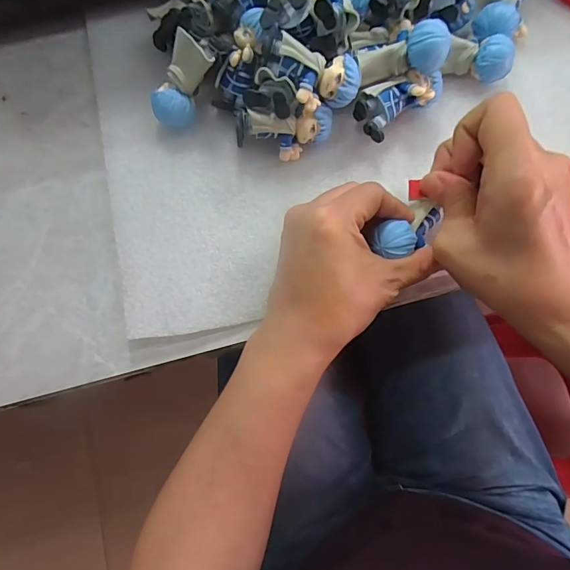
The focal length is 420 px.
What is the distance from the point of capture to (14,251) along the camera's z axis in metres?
0.271

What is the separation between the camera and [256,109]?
26.1 centimetres

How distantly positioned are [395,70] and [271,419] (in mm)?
229

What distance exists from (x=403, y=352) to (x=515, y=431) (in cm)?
12.4

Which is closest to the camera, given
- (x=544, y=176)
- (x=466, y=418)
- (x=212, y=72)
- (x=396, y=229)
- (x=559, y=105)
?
(x=544, y=176)

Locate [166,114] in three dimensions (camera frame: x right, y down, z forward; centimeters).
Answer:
(-7.8, -11.1, 27.1)

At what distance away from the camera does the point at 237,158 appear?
288mm

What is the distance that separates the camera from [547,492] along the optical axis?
1.342ft

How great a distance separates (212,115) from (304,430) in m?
0.296

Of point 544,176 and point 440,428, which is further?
point 440,428

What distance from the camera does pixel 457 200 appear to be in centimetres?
23.4

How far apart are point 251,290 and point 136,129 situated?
13.9 centimetres

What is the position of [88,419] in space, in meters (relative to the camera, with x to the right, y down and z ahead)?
(-0.476, 0.324, 0.989)

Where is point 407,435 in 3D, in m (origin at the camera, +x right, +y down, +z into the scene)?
(0.126, 0.155, 0.434)

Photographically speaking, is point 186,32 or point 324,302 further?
point 186,32

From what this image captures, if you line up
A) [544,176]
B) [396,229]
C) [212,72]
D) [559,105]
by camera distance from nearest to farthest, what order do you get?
[544,176] < [396,229] < [212,72] < [559,105]

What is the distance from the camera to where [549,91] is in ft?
1.008

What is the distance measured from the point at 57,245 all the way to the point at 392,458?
379 millimetres

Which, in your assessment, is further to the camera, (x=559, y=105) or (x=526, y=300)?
(x=559, y=105)

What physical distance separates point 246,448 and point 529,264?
6.53 inches

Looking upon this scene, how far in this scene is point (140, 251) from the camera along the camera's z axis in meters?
0.263

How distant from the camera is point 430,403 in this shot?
418 millimetres

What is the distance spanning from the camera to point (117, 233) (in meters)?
0.265
